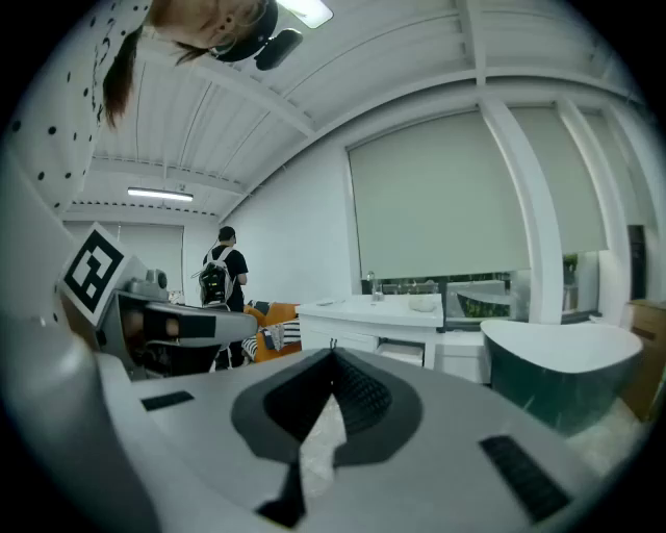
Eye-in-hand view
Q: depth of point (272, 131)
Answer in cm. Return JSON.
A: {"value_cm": 155}
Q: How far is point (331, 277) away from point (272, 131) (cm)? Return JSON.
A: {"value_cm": 197}
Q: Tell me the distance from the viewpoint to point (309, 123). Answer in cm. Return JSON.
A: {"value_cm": 141}
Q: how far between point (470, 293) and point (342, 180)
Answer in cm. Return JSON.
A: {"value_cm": 200}
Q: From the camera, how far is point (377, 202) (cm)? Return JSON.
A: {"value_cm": 149}
